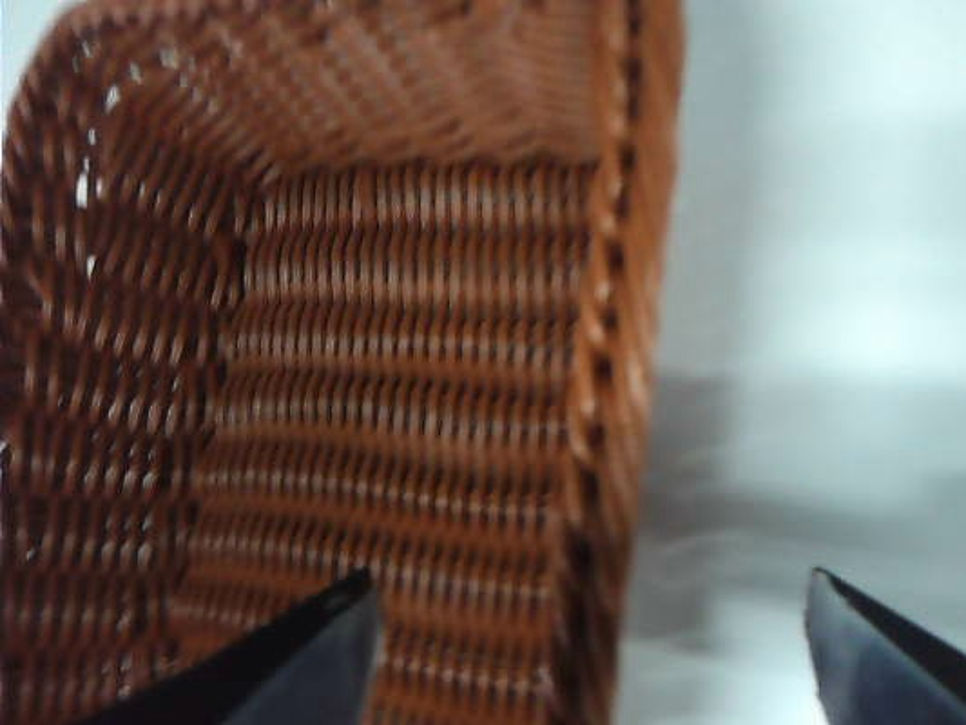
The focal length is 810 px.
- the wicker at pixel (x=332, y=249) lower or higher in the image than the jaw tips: higher
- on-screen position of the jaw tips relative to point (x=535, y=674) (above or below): above
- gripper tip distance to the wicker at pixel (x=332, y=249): 16.0 cm
